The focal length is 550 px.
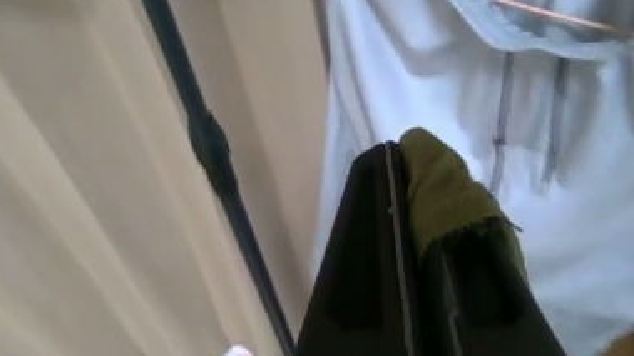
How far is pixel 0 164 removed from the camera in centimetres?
89.9

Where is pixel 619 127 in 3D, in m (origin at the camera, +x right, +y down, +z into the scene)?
(0.281, -0.047, 0.482)

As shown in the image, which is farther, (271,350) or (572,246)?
(271,350)

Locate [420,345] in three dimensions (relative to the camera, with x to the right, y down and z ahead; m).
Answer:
(0.017, 0.026, 0.085)

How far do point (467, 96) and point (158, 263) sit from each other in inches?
27.14

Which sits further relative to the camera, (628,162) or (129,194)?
(129,194)

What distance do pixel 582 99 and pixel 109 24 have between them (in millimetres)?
583

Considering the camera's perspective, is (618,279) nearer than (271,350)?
Yes

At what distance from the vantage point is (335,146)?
2.731 feet

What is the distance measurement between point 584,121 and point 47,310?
102.9 cm

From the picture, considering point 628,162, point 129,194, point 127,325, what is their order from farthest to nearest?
point 127,325, point 129,194, point 628,162

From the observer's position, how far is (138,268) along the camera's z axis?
1030 mm

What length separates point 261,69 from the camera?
82.9 cm

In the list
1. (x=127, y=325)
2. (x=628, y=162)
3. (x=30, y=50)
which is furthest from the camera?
(x=127, y=325)

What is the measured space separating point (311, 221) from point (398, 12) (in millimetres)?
555

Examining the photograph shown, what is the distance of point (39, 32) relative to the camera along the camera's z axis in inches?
28.52

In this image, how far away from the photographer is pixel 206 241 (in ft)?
3.46

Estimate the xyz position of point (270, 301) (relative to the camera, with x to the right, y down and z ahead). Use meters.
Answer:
(-0.062, 0.172, 0.769)

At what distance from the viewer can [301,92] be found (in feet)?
2.73

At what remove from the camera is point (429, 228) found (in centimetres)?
10.6

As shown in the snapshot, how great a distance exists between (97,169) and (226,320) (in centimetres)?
54.3

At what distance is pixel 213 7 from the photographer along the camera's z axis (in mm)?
766

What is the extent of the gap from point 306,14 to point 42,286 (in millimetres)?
744
